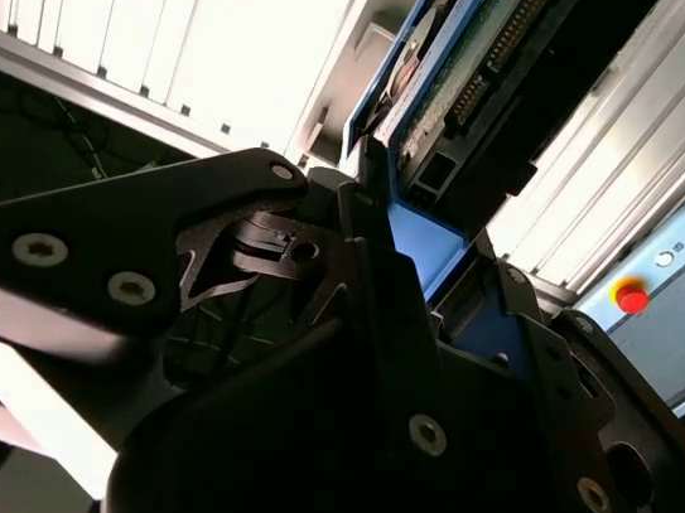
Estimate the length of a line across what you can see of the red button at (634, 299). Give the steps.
Physical span ≈ 3.0 cm
Edge pixels: (616, 299), (647, 299)
Span in the image = 647 − 616 = 31 px
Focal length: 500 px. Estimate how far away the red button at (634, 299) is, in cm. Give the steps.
Distance = focal length × physical span ÷ span in the image = 500 × 3.0 ÷ 31 = 48.4 cm
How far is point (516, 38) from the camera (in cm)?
11.5
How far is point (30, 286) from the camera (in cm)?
6.2
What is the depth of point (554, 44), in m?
0.112
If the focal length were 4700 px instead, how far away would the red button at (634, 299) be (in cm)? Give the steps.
Distance = focal length × physical span ÷ span in the image = 4700 × 3.0 ÷ 31 = 454.8 cm
